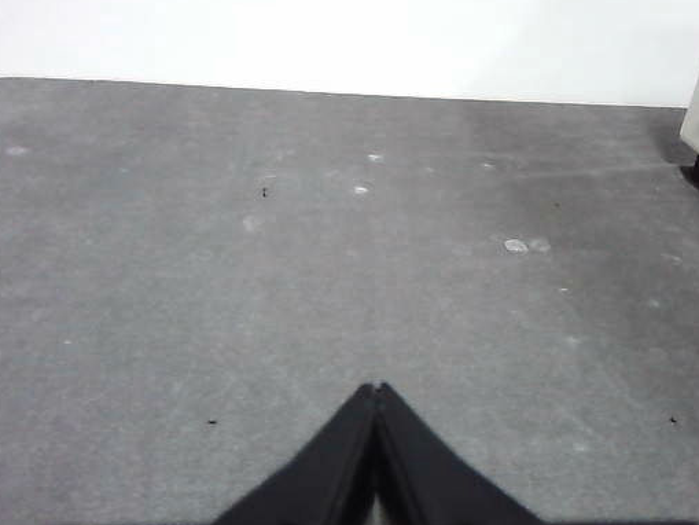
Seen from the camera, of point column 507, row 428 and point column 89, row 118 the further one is point column 89, row 118.
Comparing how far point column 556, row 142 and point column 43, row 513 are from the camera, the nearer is point column 43, row 513.
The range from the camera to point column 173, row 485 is 25 centimetres.
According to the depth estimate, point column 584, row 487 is 26 centimetres from the camera.
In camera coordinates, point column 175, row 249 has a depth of 41 centimetres.
